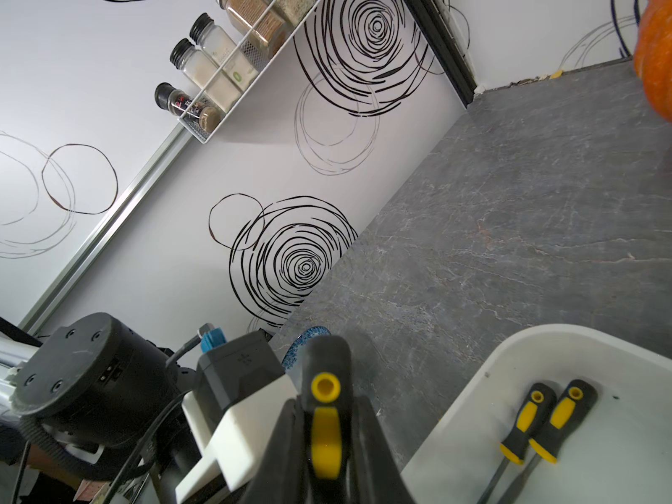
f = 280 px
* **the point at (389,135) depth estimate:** 65.6 cm
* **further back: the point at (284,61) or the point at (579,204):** the point at (284,61)
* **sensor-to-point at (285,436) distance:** 6.3 cm
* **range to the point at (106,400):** 14.7 cm
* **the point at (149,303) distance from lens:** 59.6 cm
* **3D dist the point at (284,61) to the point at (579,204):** 52.8 cm
